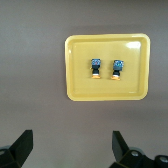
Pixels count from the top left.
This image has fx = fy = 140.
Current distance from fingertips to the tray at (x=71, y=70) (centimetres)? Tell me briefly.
42.2 cm.

